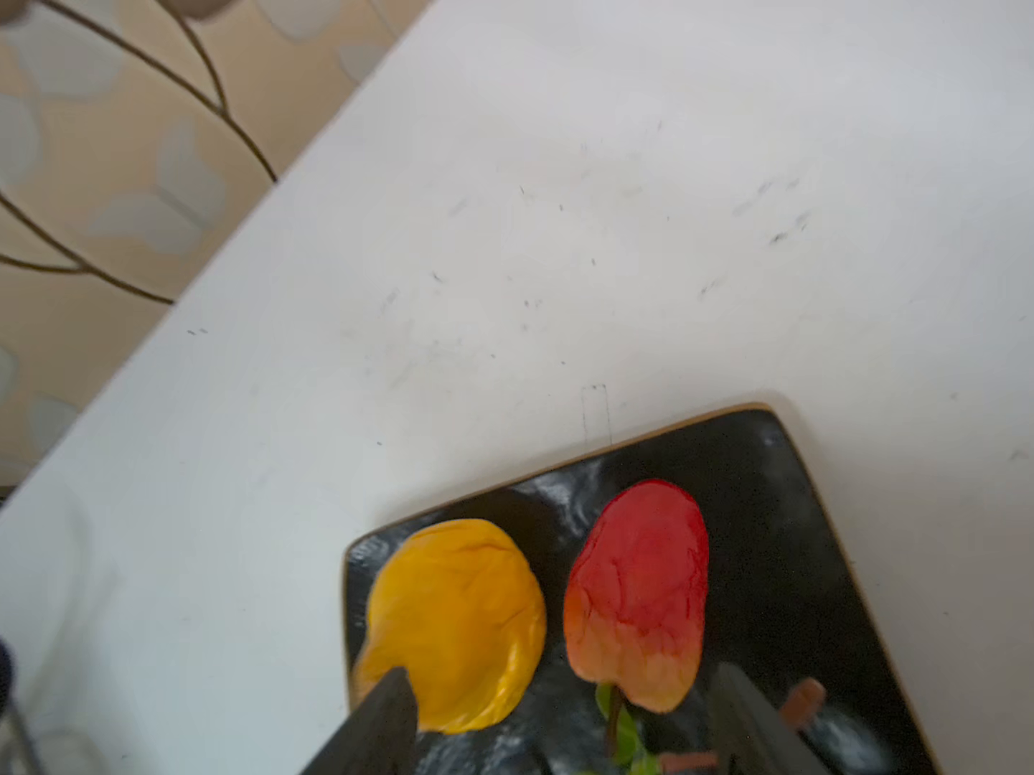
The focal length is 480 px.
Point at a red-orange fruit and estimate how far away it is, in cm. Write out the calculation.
Location: (637, 596)
Opposite edges: (567, 588), (705, 600)
Size in pixels = √((705 − 567)² + (600 − 588)²) = 139 px
Actual size ≈ 4.5 cm
Distance from the camera = focal length × actual size ÷ size in pixels = 480 × 4.5 ÷ 139 = 15.5 cm
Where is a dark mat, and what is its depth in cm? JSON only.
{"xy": [789, 507], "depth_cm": 17.8}
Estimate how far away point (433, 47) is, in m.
0.348
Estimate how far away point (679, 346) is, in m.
0.232
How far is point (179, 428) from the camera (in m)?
0.298
